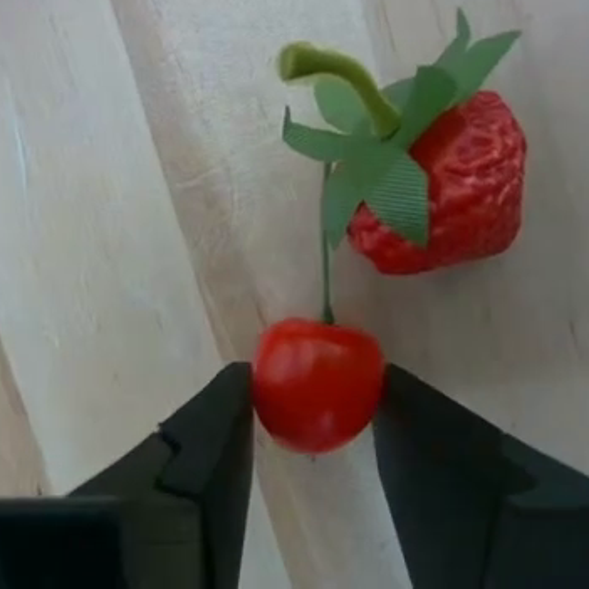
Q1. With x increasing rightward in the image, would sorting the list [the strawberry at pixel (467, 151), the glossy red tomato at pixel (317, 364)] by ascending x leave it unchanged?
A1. no

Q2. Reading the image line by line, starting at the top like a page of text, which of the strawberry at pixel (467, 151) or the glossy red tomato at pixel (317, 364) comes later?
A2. the glossy red tomato

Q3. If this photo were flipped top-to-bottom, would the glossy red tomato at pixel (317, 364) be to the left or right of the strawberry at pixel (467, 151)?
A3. left

